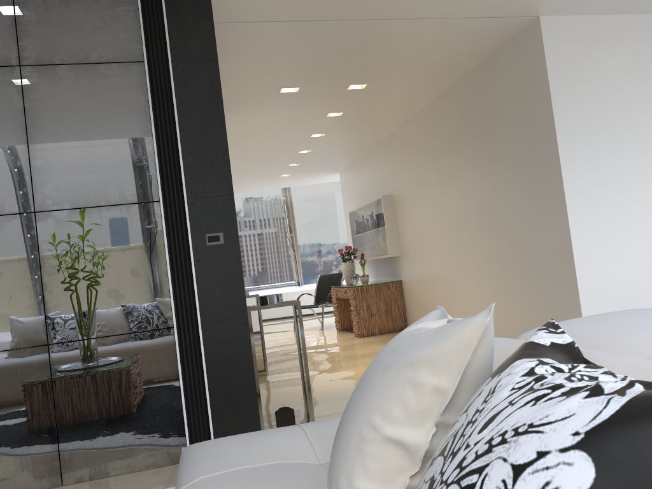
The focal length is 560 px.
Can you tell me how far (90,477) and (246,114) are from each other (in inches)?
167

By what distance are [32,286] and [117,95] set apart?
1.25 m

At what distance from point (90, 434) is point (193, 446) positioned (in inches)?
61.7

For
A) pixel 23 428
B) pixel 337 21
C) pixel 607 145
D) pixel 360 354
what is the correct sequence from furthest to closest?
pixel 360 354
pixel 607 145
pixel 337 21
pixel 23 428

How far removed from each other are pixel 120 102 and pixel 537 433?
3392mm

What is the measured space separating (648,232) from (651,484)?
16.0ft

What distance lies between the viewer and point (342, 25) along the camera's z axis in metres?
4.36

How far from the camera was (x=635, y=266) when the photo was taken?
15.3 ft

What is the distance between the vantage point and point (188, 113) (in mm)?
3544

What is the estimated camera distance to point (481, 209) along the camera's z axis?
19.4 ft

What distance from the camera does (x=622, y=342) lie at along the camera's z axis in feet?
3.74

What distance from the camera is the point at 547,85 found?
4634mm

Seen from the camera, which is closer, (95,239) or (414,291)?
(95,239)

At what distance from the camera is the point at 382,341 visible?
24.7ft

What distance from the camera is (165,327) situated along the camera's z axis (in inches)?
135

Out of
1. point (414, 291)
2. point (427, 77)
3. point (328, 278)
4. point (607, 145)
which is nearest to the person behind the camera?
point (607, 145)

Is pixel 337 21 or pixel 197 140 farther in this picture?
pixel 337 21

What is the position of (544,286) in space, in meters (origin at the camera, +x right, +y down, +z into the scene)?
(1.93, 0.37, 4.98)

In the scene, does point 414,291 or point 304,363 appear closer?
point 304,363

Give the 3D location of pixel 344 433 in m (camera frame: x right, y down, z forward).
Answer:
(0.04, 0.37, 1.10)

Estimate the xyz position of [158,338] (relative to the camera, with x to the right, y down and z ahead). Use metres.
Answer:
(-1.01, 0.57, 3.41)

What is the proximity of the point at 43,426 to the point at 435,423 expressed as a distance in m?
3.00

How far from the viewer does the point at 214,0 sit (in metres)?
3.73
